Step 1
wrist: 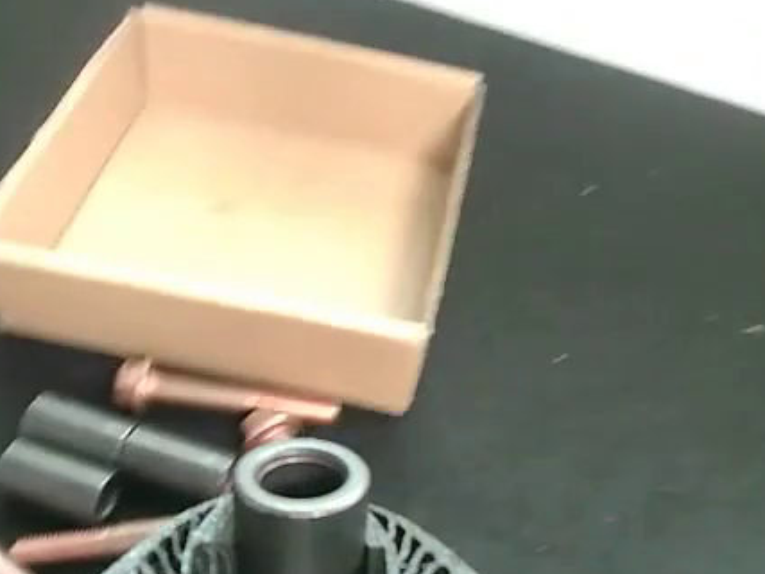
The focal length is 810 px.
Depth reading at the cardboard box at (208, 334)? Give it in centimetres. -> Looks like 26.9 cm.
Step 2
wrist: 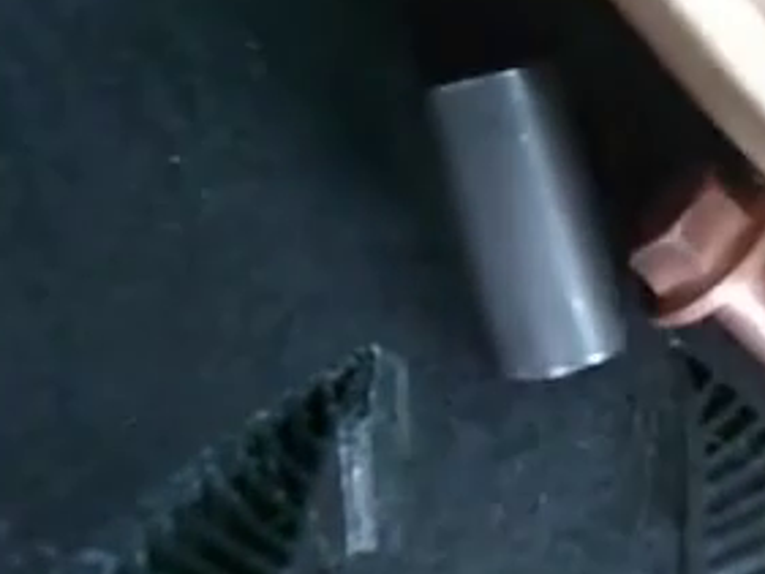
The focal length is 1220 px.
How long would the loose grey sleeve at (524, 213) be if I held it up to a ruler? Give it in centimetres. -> around 3.5 cm
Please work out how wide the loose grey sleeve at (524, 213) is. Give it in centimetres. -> Roughly 1.5 cm.
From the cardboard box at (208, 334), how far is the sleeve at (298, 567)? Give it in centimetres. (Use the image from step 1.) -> That's roughly 16.2 cm.
